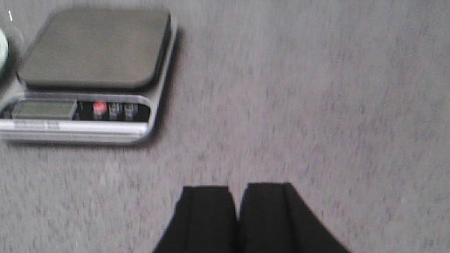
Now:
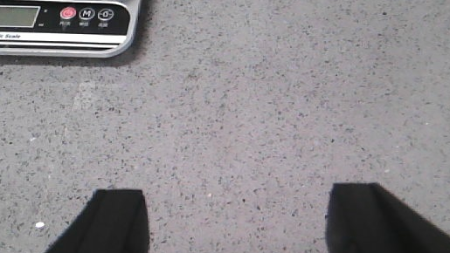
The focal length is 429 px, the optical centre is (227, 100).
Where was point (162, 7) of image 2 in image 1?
[177, 103]
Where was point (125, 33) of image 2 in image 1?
[146, 121]
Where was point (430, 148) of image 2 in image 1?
[408, 219]
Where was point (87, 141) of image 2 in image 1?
[110, 213]
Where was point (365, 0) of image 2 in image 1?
[347, 98]
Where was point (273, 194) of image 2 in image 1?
out of view
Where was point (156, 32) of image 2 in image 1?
[172, 123]
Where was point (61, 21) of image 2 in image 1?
[94, 111]
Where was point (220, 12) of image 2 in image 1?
[225, 107]
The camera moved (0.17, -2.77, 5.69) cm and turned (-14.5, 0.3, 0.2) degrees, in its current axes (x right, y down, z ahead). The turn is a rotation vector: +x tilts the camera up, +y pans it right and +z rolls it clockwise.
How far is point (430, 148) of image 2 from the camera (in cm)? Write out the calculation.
Match in image 1: (408, 219)
Lens distortion: small
Corrected for the turn = (408, 219) rotated by (14.5, -0.3, -0.2) degrees = (399, 107)
Parallax in y = 107 - 148 = -41 px
Pixels from centre = 107 - 100 = 7 px
Depth = (focal length * move down - pixels from centre * move ahead) / parallax = (429 * (-2.77) - 7 * 5.69) / (-41) = (-1188.33 - 39.83) / (-41) = -1228.16 / (-41) = 30.0 cm
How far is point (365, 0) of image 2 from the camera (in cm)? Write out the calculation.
Match in image 1: (347, 98)
Lens distortion: small
Corrected for the turn = (347, 98) rotated by (14.5, -0.3, -0.2) degrees = (348, -13)
Parallax in x = 348 - 365 = -17 px
Pixels from centre = 348 - 227 = 121 px
Depth = (focal length * move right - pixels from centre * move ahead) / parallax = (429 * 0.17 - 121 * 5.69) / (-17) = (72.93 - 688.49) / (-17) = -615.56 / (-17) = 36.2 cm
